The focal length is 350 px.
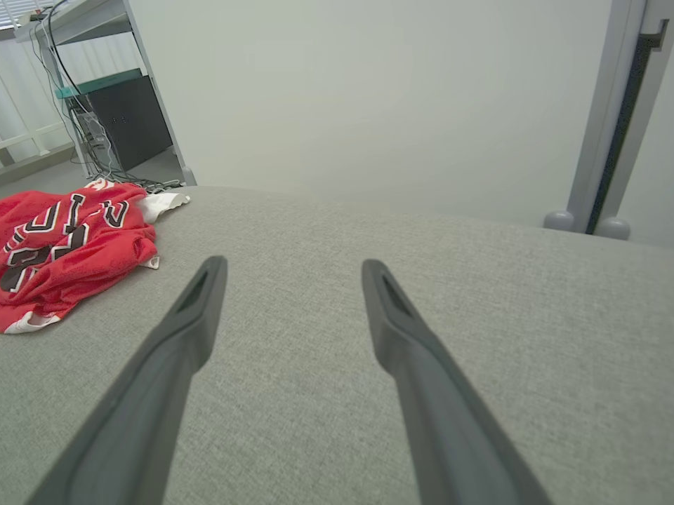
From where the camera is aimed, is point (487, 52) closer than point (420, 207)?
Yes

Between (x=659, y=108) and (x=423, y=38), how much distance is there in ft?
1.063

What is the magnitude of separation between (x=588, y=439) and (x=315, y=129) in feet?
2.259

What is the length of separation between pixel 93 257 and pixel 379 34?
0.548m

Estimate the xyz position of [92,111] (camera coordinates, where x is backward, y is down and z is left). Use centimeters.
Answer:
(-135.5, -61.7, 105.7)

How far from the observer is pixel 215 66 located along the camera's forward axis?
78.2cm

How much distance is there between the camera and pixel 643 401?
0.585ft

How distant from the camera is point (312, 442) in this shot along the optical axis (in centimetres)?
17.4

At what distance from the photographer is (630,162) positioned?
50.0cm

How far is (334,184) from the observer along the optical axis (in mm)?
788

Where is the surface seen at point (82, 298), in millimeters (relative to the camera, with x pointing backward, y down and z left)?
(-290, 43, 234)

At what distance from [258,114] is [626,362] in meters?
0.788

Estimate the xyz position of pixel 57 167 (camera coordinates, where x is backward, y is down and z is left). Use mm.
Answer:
(-2617, -727, 2365)

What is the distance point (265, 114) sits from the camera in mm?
782

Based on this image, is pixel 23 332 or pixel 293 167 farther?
pixel 293 167

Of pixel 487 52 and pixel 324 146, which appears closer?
pixel 487 52

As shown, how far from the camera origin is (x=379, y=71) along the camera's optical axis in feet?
1.983

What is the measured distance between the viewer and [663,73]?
434 millimetres

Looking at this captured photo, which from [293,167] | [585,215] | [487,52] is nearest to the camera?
[487,52]

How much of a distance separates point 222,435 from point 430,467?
0.510 feet

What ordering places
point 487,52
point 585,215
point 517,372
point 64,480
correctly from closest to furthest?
point 64,480, point 517,372, point 487,52, point 585,215

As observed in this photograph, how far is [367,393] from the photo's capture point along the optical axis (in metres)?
0.195

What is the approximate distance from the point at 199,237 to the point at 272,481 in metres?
0.283
